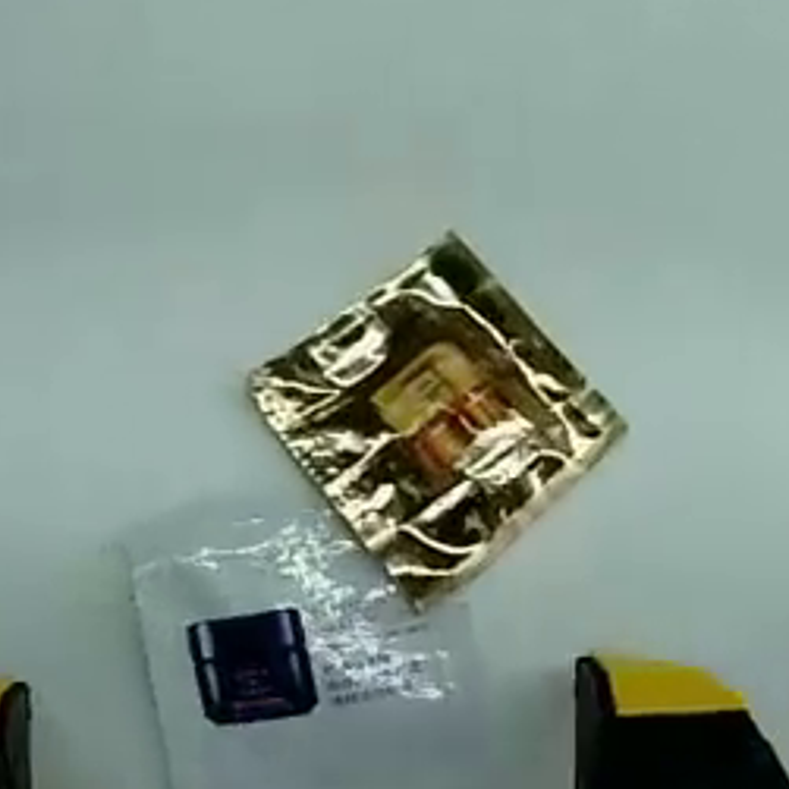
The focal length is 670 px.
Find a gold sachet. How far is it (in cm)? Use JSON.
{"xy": [432, 410], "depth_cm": 14.5}
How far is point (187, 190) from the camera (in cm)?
17.2
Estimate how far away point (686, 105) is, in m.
0.19
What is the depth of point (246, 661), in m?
0.12
